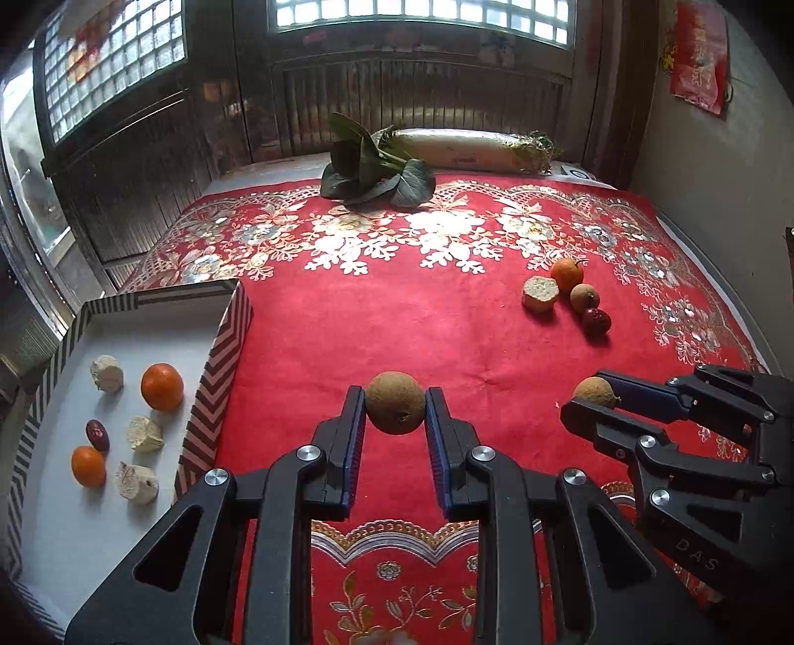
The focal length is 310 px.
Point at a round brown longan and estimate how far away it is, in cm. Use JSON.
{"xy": [396, 403], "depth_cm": 10.9}
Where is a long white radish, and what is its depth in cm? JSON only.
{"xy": [472, 149], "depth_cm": 41.4}
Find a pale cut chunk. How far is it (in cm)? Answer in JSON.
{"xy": [540, 294], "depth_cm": 22.9}
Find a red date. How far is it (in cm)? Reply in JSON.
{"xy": [596, 320], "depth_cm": 20.9}
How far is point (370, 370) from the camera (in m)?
0.20
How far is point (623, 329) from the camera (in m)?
0.22
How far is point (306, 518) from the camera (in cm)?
6.5
